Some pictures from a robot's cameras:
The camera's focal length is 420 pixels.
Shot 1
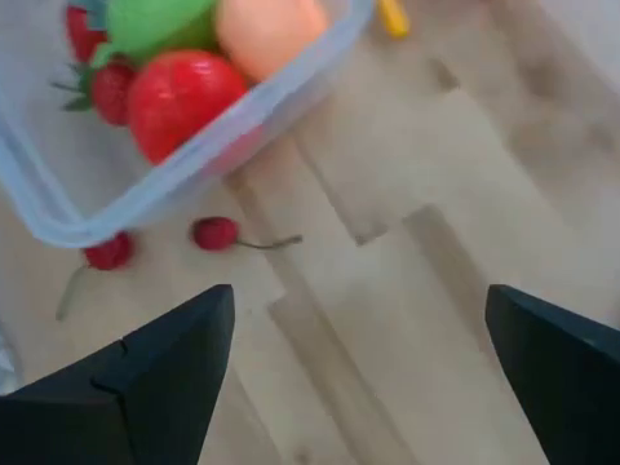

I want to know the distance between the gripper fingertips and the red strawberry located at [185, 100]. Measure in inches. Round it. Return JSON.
{"answer_in": 5}
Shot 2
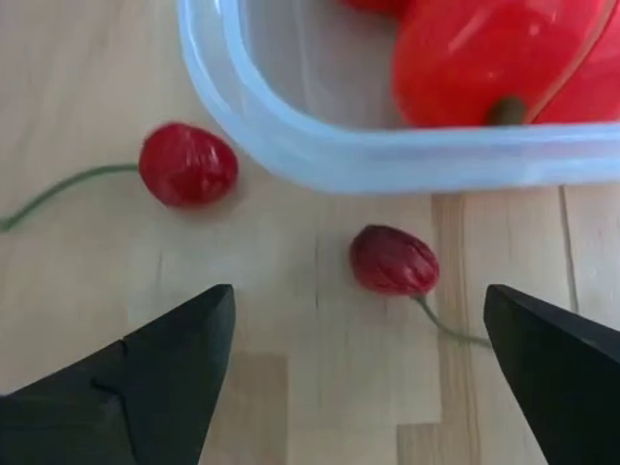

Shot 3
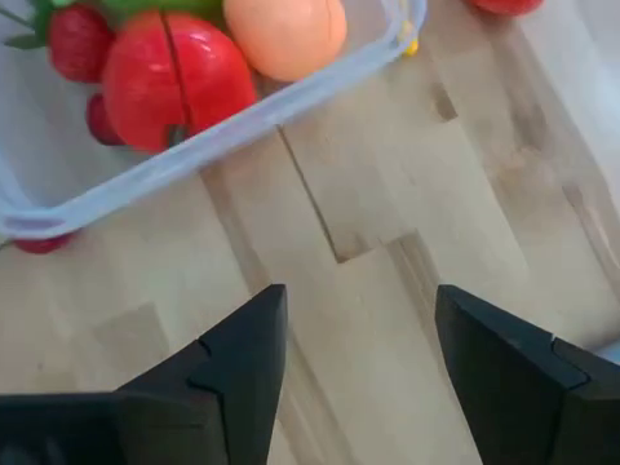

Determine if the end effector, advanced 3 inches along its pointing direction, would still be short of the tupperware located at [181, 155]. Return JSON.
{"answer": false}
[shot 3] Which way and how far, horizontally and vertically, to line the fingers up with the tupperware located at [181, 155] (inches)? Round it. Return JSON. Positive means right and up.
{"right_in": -2, "up_in": 1}
